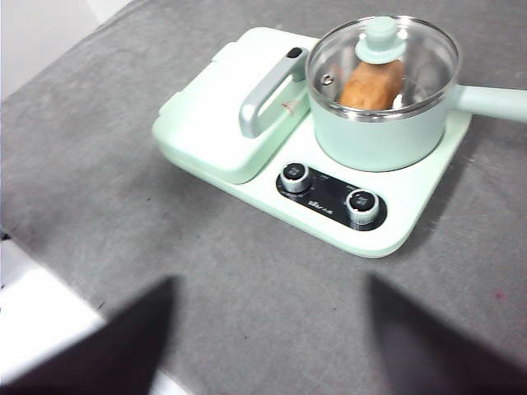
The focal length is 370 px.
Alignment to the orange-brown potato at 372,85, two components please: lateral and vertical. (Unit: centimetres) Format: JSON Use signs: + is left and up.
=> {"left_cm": -10.6, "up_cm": 4.0}
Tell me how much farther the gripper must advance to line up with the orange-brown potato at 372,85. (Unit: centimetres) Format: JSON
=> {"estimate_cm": 29.9}
